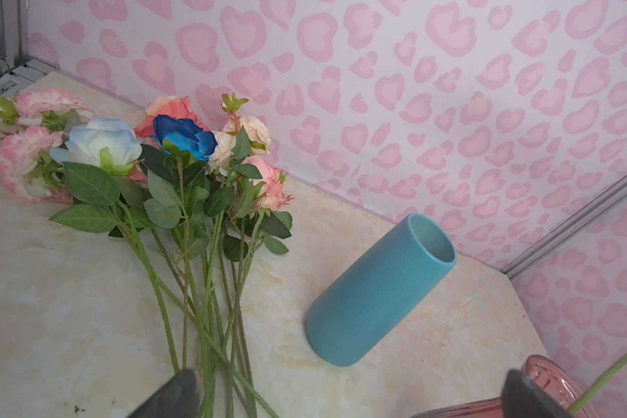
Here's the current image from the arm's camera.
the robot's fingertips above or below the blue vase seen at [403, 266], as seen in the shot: below
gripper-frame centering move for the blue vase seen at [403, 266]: right 62 millimetres / down 109 millimetres
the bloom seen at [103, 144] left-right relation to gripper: left
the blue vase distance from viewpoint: 327 millimetres
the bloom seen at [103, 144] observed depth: 352 millimetres
